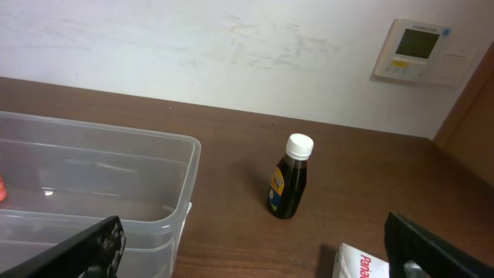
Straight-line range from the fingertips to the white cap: 8.3 inches.
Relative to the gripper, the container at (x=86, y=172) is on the left.
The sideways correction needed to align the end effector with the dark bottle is 2.1 inches to the right.
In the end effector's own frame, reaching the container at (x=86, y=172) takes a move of 7.5 inches to the left, 3.5 inches down and 7.1 inches forward.
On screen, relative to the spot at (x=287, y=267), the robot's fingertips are higher.
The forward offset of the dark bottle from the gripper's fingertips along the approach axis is 7.4 inches.
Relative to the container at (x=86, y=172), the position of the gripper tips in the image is lower.
